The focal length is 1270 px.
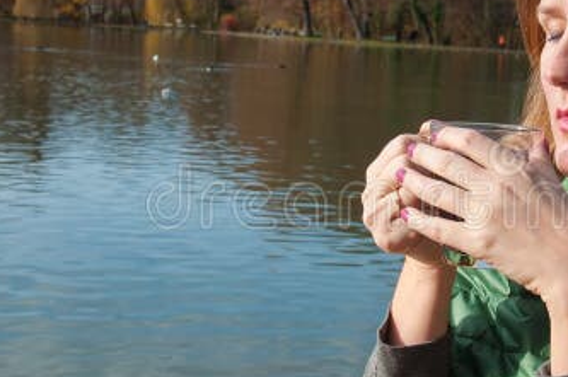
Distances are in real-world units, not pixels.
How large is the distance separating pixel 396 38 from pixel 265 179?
50.6m

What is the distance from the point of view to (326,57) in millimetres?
42248

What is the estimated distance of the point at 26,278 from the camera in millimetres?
8048

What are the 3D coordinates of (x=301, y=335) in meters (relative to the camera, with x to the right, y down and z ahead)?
(0.10, 0.82, 7.11)

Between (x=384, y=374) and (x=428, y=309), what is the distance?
13 centimetres

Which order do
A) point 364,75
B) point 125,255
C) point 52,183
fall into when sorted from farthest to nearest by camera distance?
point 364,75 → point 52,183 → point 125,255

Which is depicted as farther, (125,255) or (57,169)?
(57,169)

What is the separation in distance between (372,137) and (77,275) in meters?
9.29

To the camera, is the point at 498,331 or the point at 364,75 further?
the point at 364,75

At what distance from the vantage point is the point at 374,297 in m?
7.99

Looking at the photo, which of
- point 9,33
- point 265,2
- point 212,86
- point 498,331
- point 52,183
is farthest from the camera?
point 265,2

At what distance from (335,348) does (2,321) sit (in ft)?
5.92

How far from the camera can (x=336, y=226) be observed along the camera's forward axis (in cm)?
1034

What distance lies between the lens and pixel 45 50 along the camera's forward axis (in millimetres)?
37668

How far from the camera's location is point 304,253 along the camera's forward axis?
9.19 metres

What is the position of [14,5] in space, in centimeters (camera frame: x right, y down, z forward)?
(-1557, -1061, 7574)

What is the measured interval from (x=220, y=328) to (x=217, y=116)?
12.5 metres

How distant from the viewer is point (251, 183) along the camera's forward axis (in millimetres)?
12766

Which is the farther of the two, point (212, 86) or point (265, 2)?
point (265, 2)

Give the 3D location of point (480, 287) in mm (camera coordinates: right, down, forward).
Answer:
(321, 162, 2066)

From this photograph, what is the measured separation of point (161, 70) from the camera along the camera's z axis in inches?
1175

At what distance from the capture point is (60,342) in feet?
22.2

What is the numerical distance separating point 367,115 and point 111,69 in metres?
10.9
